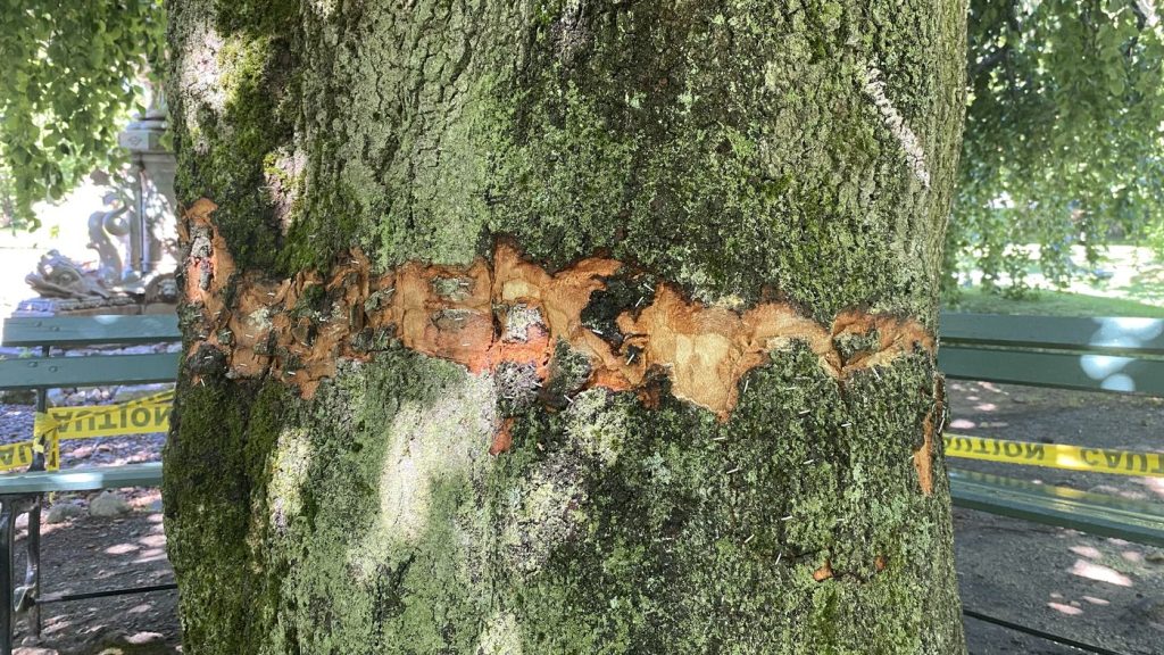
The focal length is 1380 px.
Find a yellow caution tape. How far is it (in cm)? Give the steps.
Pixel: (107, 419)
Edges: (33, 428), (168, 412)
Size in pixels = √((168 − 33)² + (428 − 412)²) = 136 px
True size ≈ 42.4 cm
Depth = focal length × true size / size in pixels = 1380 × 42.4 / 136 = 430.2 cm
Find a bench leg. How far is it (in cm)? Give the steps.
Pixel: (34, 566)
Edges: (34, 636), (38, 496)
Size in pixels = √((38 − 34)² + (636 − 496)²) = 140 px
True size ≈ 36.4 cm
Depth = focal length × true size / size in pixels = 1380 × 36.4 / 140 = 358.8 cm
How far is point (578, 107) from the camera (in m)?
2.138
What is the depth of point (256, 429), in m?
2.364
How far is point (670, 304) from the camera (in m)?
2.127
